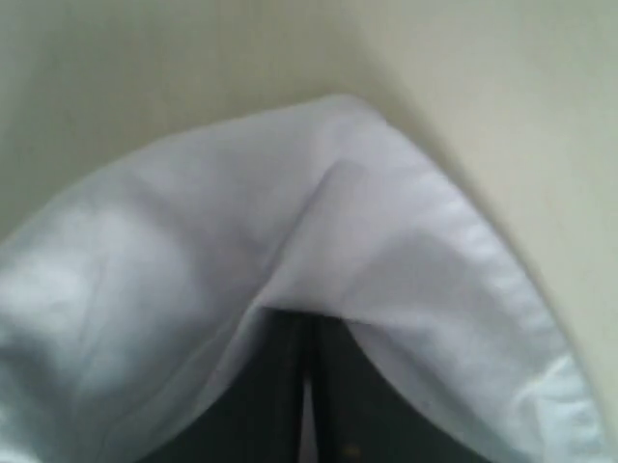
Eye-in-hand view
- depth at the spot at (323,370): 3.6 inches
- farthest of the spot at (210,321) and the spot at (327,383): the spot at (210,321)
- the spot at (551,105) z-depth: 4.3 inches
